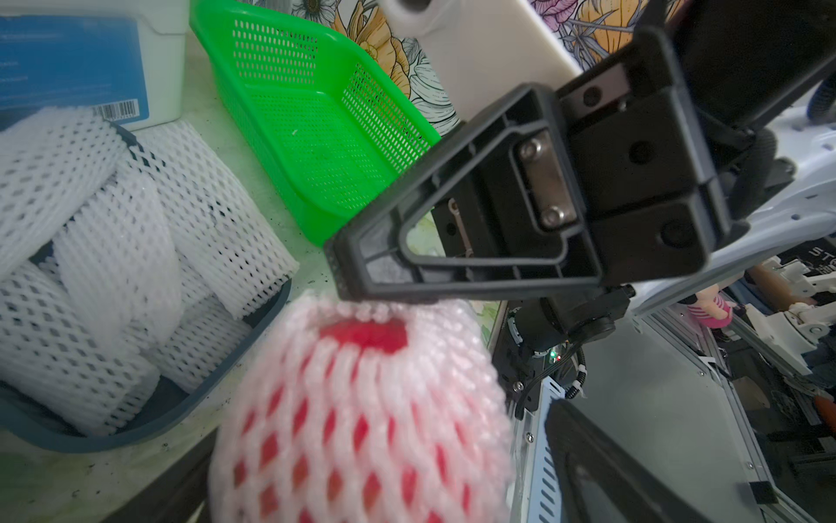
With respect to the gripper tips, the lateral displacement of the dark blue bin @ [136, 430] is 14.2 cm to the left.
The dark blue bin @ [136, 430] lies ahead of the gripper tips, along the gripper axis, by 3.5 cm.
